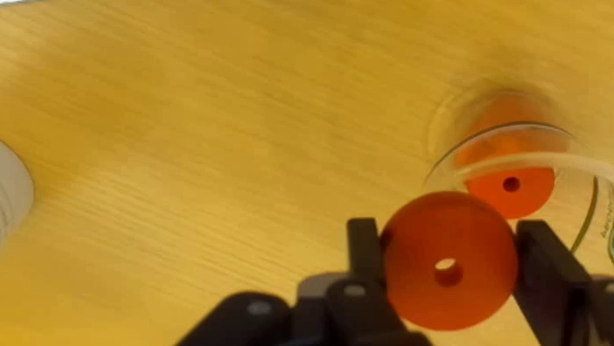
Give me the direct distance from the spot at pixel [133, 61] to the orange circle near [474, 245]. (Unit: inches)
About 8.0 inches apart.

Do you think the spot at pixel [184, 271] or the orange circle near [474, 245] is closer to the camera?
That would be the orange circle near [474, 245].

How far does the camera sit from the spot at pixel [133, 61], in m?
The camera is 0.305 metres from the spot at pixel [133, 61].

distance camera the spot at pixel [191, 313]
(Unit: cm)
Looks like 37.5 centimetres.

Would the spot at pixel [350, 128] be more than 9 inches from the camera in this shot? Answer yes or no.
Yes.

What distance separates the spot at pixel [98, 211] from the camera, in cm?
Close to 35.2 centimetres.

